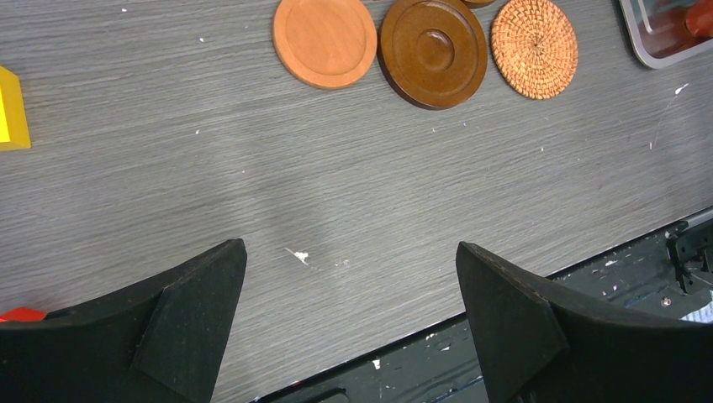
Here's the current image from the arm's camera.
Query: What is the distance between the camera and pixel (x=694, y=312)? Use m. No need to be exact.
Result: 0.44 metres.
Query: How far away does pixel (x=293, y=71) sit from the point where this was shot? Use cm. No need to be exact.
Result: 30 centimetres.
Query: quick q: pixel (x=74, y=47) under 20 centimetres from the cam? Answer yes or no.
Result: No.
